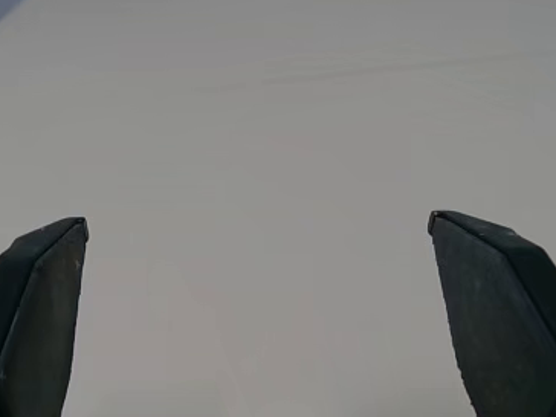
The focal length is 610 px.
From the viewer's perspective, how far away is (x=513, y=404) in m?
0.098

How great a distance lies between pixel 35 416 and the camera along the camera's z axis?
92mm

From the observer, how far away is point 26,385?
0.292 feet

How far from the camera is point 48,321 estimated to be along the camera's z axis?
0.103 meters

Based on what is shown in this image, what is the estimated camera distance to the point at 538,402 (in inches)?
3.62

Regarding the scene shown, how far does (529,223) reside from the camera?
28.0 centimetres

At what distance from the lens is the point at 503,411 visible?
102mm
